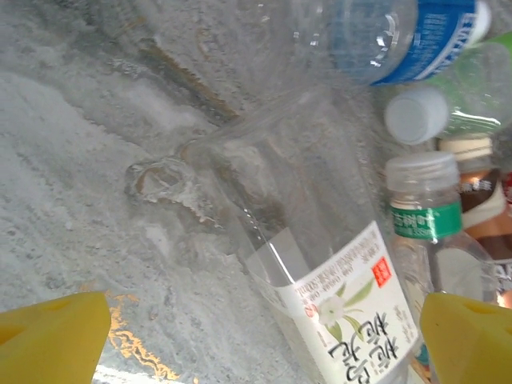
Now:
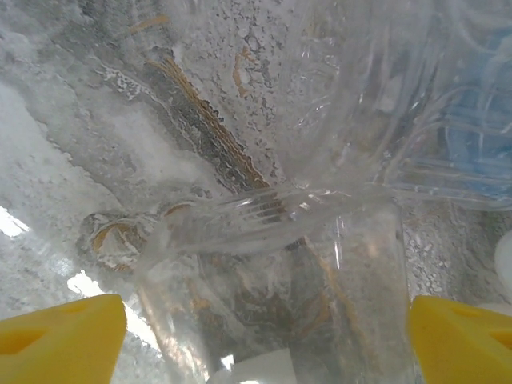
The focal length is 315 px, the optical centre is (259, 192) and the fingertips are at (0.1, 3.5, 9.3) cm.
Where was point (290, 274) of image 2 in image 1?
[272, 177]
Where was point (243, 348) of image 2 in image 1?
[260, 236]
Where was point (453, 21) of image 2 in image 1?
out of view
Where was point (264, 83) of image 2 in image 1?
[218, 49]
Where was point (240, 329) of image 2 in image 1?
[254, 222]
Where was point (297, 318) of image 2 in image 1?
[286, 204]
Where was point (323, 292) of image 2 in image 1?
[297, 184]
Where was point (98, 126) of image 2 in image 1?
[118, 100]
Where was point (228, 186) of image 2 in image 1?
[216, 123]
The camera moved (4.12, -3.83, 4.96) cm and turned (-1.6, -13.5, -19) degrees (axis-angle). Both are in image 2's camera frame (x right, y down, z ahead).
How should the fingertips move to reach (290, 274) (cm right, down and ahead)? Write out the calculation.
Match in image 1: (272, 177)
Lens distortion: small
Without the rotation = (272, 177) rotated by (1.6, 13.5, 19) degrees = (353, 185)
Shift in y = 185 − 274 = -89 px
Pixels from centre = 185 − 192 = -7 px
Depth = (focal length × move down − pixels from centre × move ahead) / shift = (315 × (-3.83) − (-7) × 4.96) / (-89) = (-1206.45 − (-34.72)) / (-89) = -1171.73 / (-89) = 13.2 cm
Right of the camera = (x − centre x) × depth / focal length = (290 − 259) × 13.2 / 315 = 1.3 cm
Down from the camera = (y − centre y) × depth / focal length = (274 − 192) × 13.2 / 315 = 3.4 cm
Offset = (right, down, depth) − fingertips = (1.3, 3.4, 13.2) − (0.1, 3.5, 9.3) = (1.2, -0.1, 3.9) cm
Between the fingers? no
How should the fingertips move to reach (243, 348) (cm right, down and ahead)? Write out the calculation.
Match in image 1: (260, 236)
Lens distortion: small
Without the rotation = (260, 236) rotated by (1.6, 13.5, 19) degrees = (321, 238)
Shift in y = 238 − 348 = -110 px
Pixels from centre = 238 − 192 = 46 px
Depth = (focal length × move down − pixels from centre × move ahead) / shift = (315 × (-3.83) − 46 × 4.96) / (-110) = (-1206.45 − 228.16) / (-110) = -1434.61 / (-110) = 13.0 cm
Right of the camera = (x − centre x) × depth / focal length = (243 − 259) × 13.0 / 315 = -0.7 cm
Down from the camera = (y − centre y) × depth / focal length = (348 − 192) × 13.0 / 315 = 6.4 cm
Offset = (right, down, depth) − fingertips = (-0.7, 6.4, 13.0) − (0.1, 3.5, 9.3) = (-0.8, 2.9, 3.7) cm
Between the fingers? no
